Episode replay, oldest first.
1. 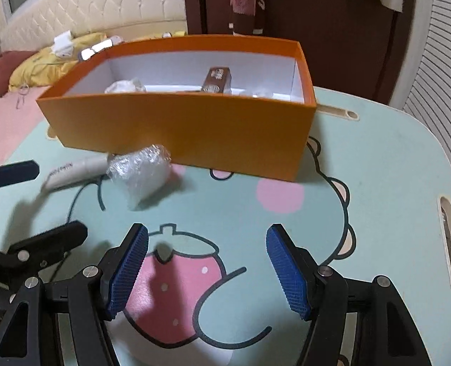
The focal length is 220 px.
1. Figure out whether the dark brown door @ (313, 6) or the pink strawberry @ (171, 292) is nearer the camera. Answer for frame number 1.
the pink strawberry
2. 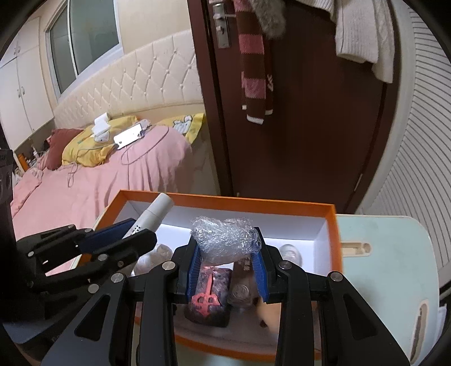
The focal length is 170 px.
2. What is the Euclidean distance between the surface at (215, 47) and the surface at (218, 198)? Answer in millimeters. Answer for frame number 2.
approx. 634 mm
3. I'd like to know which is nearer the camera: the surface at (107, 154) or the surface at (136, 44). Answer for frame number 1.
the surface at (107, 154)
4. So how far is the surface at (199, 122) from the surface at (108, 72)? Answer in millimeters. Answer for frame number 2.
approx. 664 mm
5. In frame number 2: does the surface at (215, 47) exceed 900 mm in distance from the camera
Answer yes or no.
no
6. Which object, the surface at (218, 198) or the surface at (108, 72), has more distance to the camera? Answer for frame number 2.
the surface at (108, 72)
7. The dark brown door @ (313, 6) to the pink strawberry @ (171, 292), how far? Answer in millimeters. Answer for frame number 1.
approx. 785 mm
